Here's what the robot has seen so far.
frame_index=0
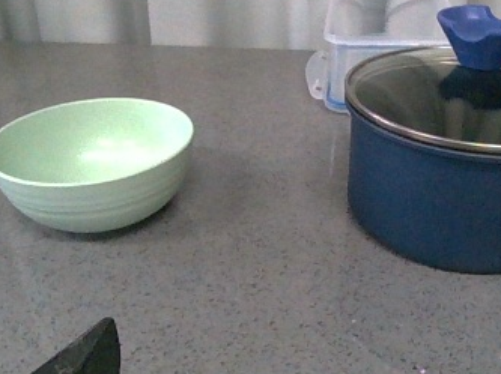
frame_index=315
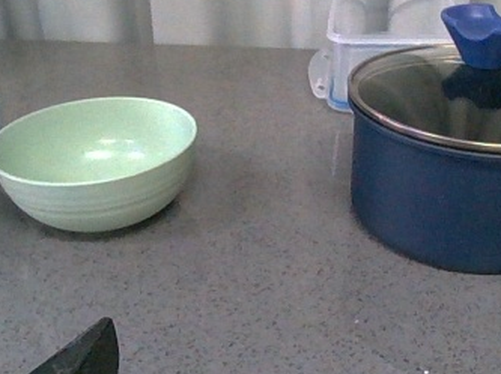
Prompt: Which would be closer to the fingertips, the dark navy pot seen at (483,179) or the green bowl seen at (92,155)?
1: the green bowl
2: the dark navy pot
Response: 2

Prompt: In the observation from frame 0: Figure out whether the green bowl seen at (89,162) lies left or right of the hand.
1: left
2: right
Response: 1

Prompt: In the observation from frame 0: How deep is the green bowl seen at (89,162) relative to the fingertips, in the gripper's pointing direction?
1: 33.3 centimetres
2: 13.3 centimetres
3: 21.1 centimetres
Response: 1

